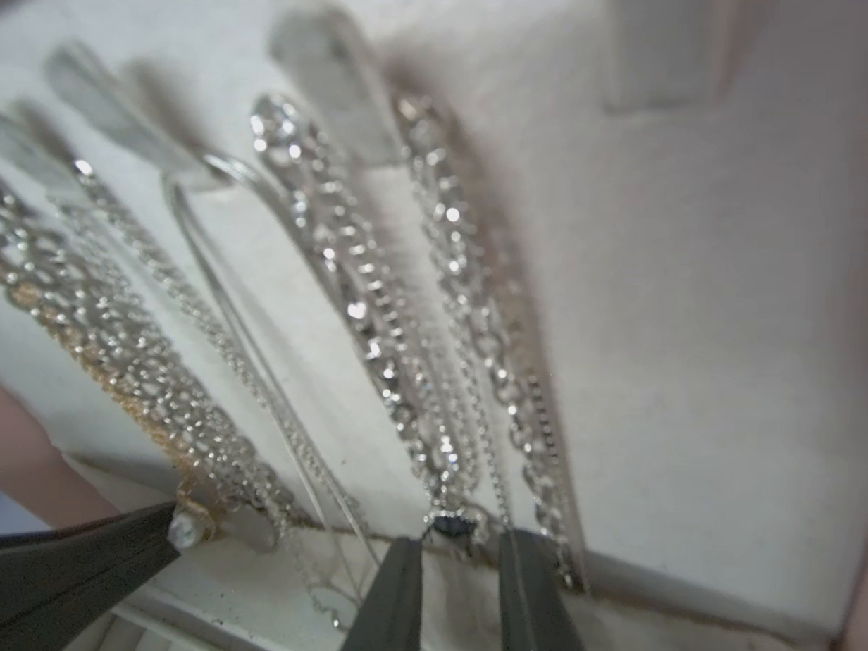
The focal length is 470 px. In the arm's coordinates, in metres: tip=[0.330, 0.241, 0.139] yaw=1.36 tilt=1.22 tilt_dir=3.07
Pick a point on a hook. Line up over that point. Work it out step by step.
Hook: pixel (329, 72)
Going straight down, the gripper lands at: (460, 542)
Gap right in the picture ~ 0.015 m, after correcting for the viewing angle (in raw pixels, the point is left of the landing spot)
Gap up in the picture ~ 0.021 m
Picture right, in the arm's axes = (cos(yaw), sin(yaw)) = (cos(1.36), sin(1.36)) = (0.209, 0.978)
Picture up, in the arm's axes = (-sin(yaw), cos(yaw)) = (-0.978, 0.209)
Move = gap right * picture right + gap up * picture up = 0.015 * (0.209, 0.978) + 0.021 * (-0.978, 0.209) = (-0.017, 0.019) m
New position = tip + move = (0.330, 0.241) + (-0.017, 0.019) = (0.313, 0.260) m
Length of the move = sqrt((-0.017)**2 + 0.019**2) = 0.025 m
Lined up to begin with (within 0.02 m)? 0.025 >= 0.02, so no
